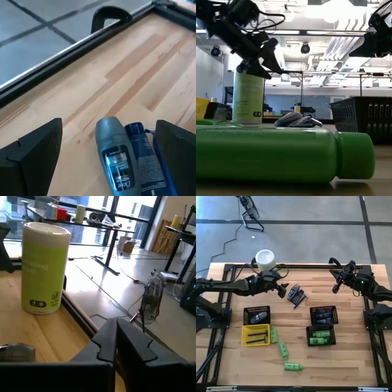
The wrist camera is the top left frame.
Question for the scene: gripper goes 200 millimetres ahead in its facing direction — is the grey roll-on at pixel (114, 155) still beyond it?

no

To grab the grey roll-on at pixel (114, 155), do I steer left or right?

right

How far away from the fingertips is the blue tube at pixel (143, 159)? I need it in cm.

15

